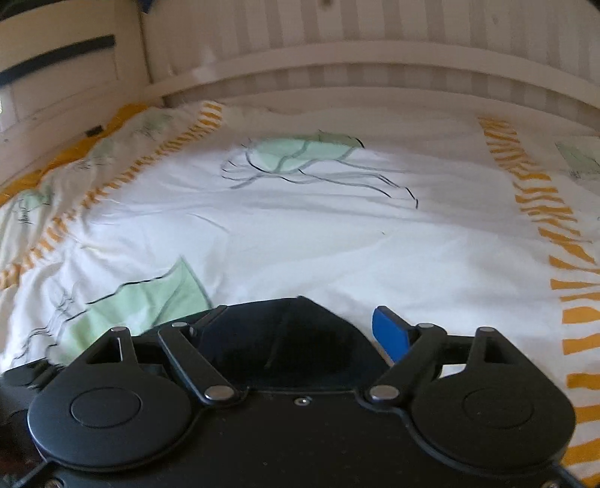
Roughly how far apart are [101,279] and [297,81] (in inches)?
30.26

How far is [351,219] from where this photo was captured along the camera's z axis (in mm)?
285

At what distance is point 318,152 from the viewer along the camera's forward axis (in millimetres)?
461

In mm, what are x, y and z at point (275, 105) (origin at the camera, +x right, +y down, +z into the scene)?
(-88, -433, 793)

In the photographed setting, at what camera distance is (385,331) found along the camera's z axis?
117mm

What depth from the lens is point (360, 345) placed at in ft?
0.56

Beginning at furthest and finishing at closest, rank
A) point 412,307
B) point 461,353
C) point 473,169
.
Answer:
point 473,169
point 412,307
point 461,353

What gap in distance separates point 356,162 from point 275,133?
289 millimetres

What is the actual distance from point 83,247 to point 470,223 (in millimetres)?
551

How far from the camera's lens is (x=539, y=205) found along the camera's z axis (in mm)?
285

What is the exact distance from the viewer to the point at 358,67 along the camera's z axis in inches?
26.61

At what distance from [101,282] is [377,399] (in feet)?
1.21

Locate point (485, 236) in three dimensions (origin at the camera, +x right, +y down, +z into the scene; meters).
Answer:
(0.181, -0.008, 0.236)

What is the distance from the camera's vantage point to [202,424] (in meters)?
0.05

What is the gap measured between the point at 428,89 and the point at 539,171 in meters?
0.40

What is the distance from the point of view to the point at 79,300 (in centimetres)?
26.8

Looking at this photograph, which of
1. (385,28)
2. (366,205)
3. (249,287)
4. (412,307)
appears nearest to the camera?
(412,307)

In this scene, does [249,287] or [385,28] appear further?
[385,28]

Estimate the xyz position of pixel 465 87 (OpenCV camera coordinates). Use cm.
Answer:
(44.5, -43.3, 58.6)

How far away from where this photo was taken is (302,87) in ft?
2.53

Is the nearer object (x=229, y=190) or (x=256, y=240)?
(x=256, y=240)

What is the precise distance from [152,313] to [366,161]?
0.36 metres

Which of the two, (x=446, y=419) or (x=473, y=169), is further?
(x=473, y=169)
